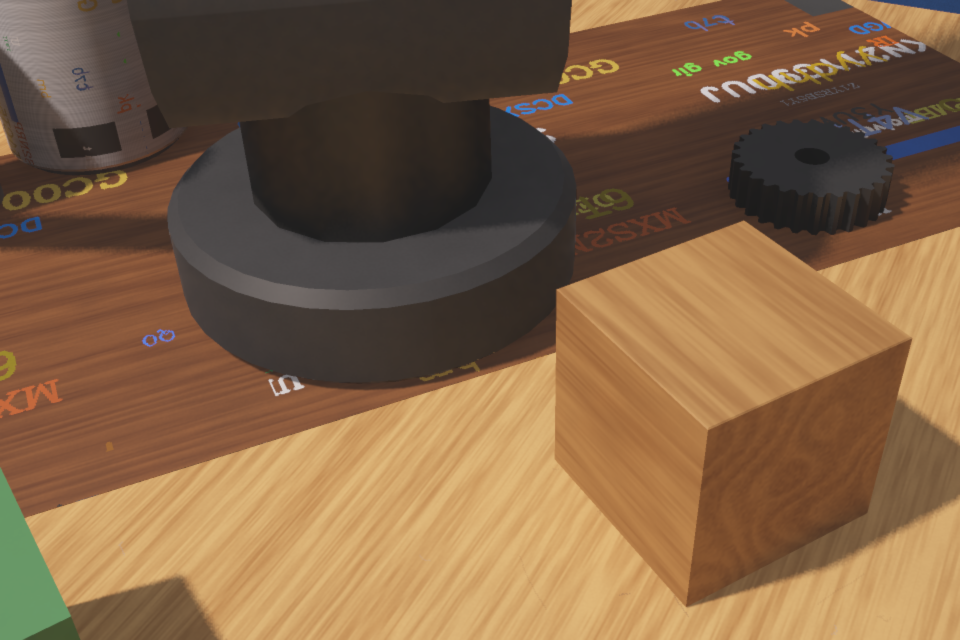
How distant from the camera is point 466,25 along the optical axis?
29.0 centimetres

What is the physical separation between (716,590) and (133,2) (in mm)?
201

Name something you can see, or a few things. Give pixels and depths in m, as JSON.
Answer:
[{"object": "gear", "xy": [810, 176], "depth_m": 0.397}]

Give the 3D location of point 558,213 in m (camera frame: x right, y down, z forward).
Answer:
(0.024, -0.033, 0.349)

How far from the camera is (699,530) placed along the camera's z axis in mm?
254

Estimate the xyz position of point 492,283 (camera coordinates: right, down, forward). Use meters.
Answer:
(0.004, -0.011, 0.327)

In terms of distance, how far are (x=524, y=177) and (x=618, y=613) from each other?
0.498 ft

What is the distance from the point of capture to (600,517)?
0.294 m

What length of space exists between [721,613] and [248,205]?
0.625ft

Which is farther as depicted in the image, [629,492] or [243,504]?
[243,504]

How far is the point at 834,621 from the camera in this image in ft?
0.872

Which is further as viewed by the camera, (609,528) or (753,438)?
(609,528)

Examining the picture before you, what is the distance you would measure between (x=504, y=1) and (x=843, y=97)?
0.243m

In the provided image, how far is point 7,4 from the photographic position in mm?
400

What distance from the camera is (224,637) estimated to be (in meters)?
0.268

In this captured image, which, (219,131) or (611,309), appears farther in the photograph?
(219,131)

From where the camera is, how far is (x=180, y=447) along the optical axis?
1.050 feet

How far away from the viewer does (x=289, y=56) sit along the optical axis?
289 mm
